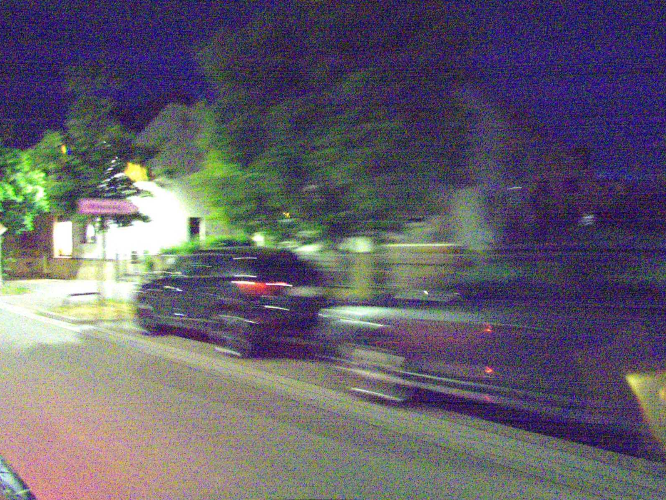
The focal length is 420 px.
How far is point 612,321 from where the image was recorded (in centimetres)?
287

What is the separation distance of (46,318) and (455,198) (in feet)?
39.5

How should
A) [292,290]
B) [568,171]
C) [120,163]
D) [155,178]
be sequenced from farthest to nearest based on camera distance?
1. [568,171]
2. [120,163]
3. [155,178]
4. [292,290]

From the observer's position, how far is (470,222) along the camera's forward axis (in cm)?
1463

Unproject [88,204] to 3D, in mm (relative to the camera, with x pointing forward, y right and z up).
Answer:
(9481, -5699, 1025)

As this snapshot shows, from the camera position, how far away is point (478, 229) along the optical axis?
1521 cm

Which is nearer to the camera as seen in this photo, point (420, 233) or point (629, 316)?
point (629, 316)

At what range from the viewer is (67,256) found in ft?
75.8

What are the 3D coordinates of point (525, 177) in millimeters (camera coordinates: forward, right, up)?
(19800, 8994, 3320)

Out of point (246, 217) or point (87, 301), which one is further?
point (87, 301)

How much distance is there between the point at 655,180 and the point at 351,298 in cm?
619

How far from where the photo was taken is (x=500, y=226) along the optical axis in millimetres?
17112

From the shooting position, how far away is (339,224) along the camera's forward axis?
12.0 metres

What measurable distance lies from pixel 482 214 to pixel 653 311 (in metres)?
13.4

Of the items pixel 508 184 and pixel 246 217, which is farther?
pixel 508 184

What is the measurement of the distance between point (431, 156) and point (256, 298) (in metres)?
5.25

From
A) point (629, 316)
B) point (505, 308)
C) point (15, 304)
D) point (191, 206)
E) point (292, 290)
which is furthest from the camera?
point (191, 206)

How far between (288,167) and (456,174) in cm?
514

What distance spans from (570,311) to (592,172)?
38245 mm

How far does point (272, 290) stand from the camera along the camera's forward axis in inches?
221

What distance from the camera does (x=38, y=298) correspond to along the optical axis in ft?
46.9

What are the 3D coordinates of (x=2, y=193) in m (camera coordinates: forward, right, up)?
(15.44, -12.67, 2.12)

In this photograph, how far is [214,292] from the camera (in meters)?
5.82
